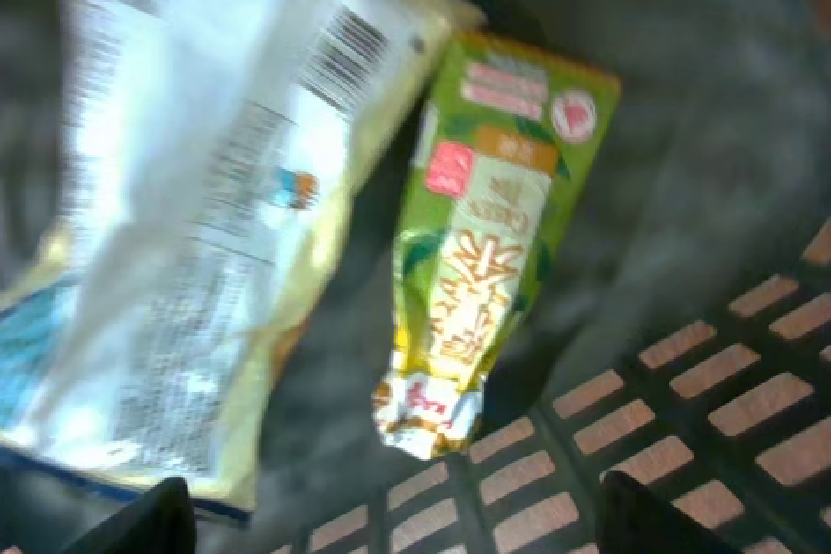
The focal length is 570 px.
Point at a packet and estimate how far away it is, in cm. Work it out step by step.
Pixel: (522, 108)
Edge pixels: (400, 221), (544, 278)
Apparent span = sqrt((544 - 400)**2 + (278 - 221)**2) = 155 px
True span ~ 5.1 cm
Depth = focal length * true span / apparent span = 570 * 5.1 / 155 = 18.8 cm
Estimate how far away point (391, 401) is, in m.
0.201
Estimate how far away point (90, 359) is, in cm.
17.6
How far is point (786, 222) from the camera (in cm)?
20.9
